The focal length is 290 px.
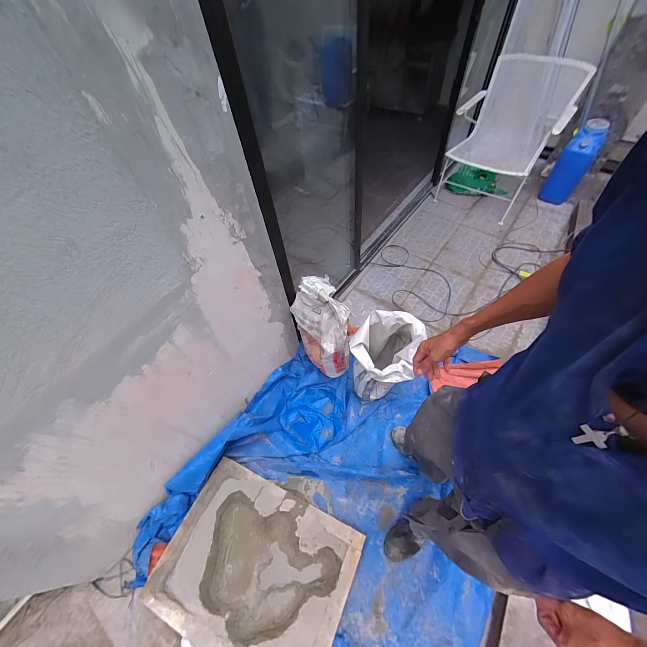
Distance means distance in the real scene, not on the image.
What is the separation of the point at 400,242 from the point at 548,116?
141.9 centimetres

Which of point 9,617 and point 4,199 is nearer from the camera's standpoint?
point 4,199

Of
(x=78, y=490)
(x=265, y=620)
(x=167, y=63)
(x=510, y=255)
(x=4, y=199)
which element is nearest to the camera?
(x=4, y=199)

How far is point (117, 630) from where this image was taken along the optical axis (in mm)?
1007

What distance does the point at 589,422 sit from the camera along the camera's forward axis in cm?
20.2

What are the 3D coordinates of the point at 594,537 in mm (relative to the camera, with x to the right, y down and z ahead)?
(214, 169, 228)

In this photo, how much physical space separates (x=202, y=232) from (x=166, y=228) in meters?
0.10

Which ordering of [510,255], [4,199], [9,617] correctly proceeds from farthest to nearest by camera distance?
1. [510,255]
2. [9,617]
3. [4,199]

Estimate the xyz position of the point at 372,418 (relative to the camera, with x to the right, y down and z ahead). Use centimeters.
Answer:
(22.4, 43.6, 132.1)

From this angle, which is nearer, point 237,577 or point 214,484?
point 237,577

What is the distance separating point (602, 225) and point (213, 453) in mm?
1269

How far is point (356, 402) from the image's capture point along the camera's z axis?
53.79 inches

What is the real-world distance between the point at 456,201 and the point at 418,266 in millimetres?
689

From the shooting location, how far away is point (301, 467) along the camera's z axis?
122.9 cm

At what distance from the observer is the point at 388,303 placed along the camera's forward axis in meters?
1.73

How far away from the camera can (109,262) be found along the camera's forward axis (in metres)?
0.60

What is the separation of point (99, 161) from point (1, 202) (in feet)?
0.52

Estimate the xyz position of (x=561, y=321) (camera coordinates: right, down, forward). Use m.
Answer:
(0.208, -0.002, 0.252)

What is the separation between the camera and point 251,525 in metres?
1.10

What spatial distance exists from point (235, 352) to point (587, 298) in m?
1.04

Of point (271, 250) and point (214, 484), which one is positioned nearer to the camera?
point (271, 250)

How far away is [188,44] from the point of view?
0.53m

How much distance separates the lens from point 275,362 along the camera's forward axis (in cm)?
140.3
